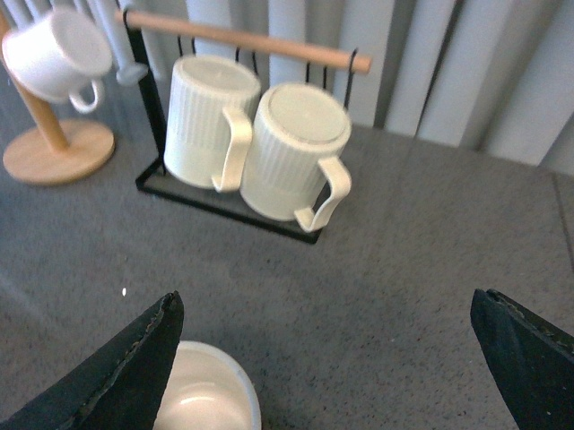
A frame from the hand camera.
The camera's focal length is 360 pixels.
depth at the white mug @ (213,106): 292 mm
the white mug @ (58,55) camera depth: 335 mm
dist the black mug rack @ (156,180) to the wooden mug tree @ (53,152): 148 mm
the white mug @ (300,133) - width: 76 mm
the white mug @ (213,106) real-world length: 123 mm
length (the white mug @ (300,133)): 120 mm
